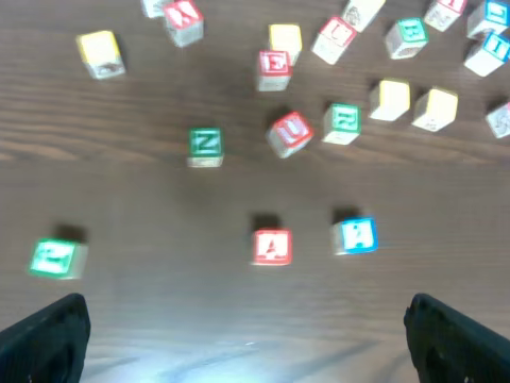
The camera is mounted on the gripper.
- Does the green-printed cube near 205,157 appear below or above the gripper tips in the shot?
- Above.
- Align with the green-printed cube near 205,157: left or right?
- Left.
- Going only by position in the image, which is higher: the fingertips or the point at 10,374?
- The fingertips.
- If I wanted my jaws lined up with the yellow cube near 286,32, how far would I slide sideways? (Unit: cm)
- Right by 4.2 centimeters.
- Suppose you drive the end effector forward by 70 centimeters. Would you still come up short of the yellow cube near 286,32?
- No.
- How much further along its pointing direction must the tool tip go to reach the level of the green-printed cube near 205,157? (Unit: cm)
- 22.9 centimeters.
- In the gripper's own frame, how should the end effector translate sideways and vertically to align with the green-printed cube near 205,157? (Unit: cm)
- Left by 3.6 centimeters and down by 4.0 centimeters.
